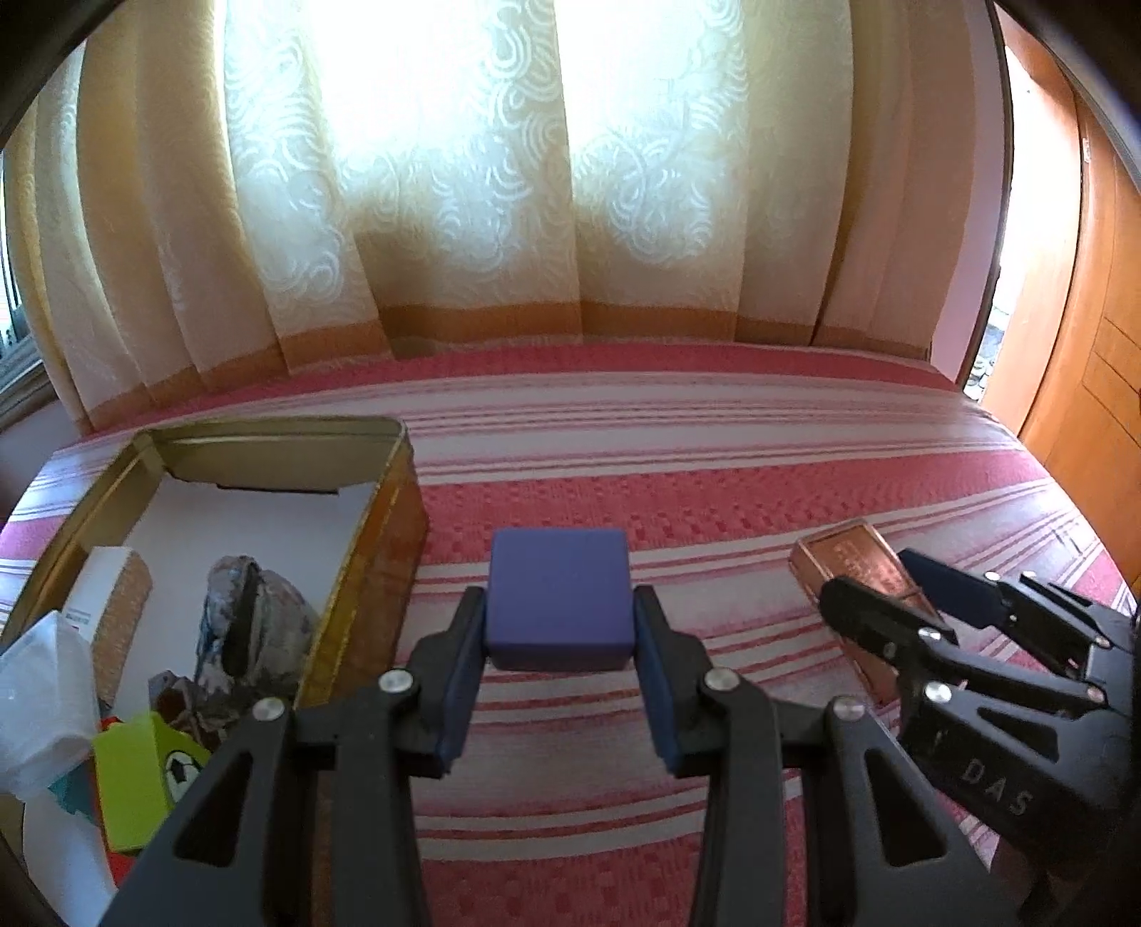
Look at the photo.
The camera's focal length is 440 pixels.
Looking at this photo, what's the depth of the copper case at pixel (849, 548)? [centimetres] Roughly is fine.
=> 14 cm
Say how far the gold box at pixel (263, 455) is from the copper case at pixel (849, 548). [centimetres] Roughly is fine.
=> 28 cm
Is the breadth of the blue block at pixel (560, 597) smaller than 2 cm?
=> nope
How far away from the viewer does the gold box at pixel (263, 455) sit? [centimetres] Roughly is fine.
=> 19 cm
